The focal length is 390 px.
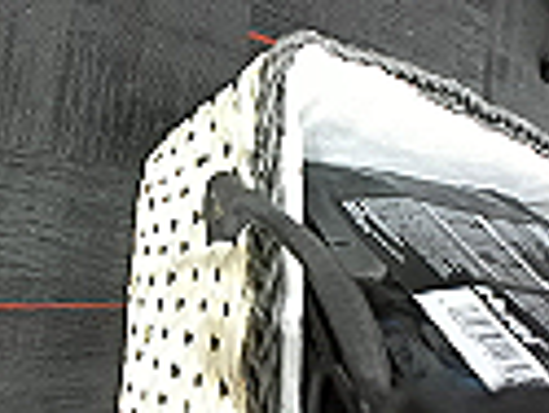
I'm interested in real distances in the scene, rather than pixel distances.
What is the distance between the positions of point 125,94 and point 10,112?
138 millimetres

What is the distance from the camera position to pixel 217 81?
2.008ft

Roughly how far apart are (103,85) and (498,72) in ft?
3.01

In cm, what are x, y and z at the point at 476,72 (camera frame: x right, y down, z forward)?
(47.7, -31.6, 93.2)

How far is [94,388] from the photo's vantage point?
52.1 cm

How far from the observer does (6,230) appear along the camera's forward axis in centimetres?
47.4

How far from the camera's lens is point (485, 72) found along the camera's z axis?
0.95 m

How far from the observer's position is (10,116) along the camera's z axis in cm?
47.7

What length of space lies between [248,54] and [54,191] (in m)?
0.35

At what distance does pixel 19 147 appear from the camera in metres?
0.48

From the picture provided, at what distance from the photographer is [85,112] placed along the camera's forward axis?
519mm

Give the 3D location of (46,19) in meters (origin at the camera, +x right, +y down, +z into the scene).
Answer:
(-0.285, -0.234, 0.497)

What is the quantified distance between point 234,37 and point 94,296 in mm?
440

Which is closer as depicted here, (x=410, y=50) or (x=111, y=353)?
(x=111, y=353)

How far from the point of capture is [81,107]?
20.32 inches

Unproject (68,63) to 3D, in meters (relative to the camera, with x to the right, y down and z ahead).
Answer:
(-0.264, -0.183, 0.509)

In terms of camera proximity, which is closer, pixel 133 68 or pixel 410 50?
pixel 133 68

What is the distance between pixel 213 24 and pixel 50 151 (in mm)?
303

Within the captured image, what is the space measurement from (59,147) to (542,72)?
3.901 ft

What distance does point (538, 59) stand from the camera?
1.07 m

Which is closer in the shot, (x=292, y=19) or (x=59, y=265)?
(x=59, y=265)
